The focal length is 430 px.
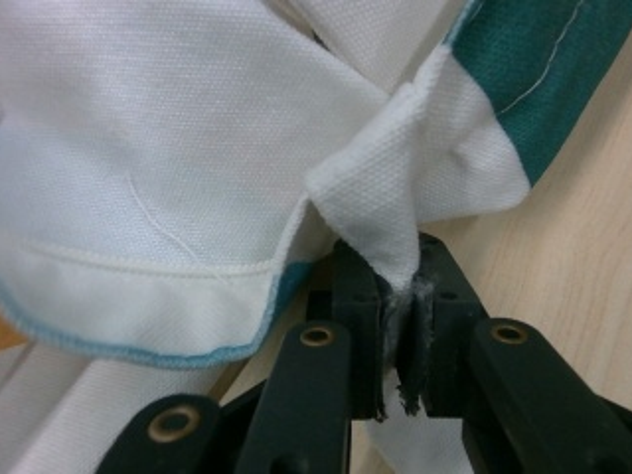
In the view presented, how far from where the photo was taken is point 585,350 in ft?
0.33

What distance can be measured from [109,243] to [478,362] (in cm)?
8.3

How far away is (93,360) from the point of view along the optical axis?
102 mm

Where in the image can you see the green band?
(548, 68)

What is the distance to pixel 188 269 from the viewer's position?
99mm

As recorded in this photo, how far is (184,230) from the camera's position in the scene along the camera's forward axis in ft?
0.33

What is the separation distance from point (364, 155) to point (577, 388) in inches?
2.00

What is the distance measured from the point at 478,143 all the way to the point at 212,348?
7.0cm

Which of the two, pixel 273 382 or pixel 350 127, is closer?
pixel 273 382

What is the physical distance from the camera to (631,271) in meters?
0.10

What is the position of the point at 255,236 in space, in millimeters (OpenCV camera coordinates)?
(-14, 0, 100)

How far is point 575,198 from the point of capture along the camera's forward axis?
115 millimetres

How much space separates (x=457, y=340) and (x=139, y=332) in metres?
0.06

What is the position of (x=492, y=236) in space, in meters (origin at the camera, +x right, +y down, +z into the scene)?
(0.048, 0.000, 0.113)

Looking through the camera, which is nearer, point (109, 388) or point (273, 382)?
point (273, 382)

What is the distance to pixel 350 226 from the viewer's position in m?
0.09

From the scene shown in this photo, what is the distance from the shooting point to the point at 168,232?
0.10 metres
